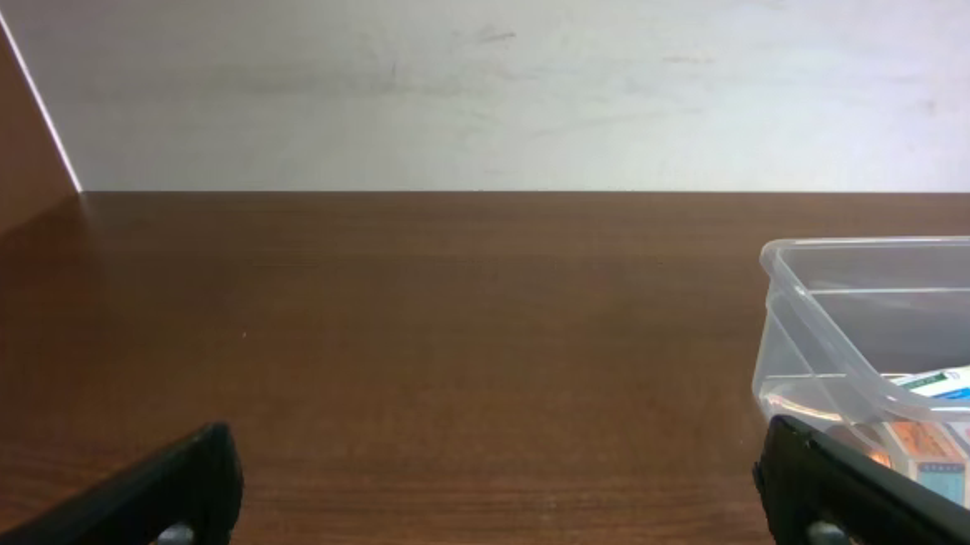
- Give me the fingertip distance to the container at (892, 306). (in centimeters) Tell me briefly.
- I estimate 32.6 centimeters.
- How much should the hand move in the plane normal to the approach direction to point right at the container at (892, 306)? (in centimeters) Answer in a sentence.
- The gripper should go 23.4 centimeters to the right and 9.6 centimeters down.
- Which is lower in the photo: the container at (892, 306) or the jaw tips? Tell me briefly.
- In the photo, the jaw tips appear lower than the container at (892, 306).
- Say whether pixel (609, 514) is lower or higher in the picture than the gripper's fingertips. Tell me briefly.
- Pixel (609, 514) is lower in the picture.
